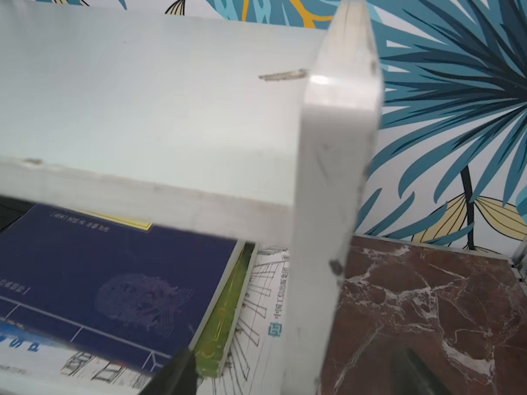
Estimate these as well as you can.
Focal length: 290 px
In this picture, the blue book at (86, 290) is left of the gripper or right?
left
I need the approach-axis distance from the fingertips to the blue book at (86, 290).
about 0.089 meters
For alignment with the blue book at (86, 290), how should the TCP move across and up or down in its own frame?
left by 0.144 meters; down by 0.058 meters
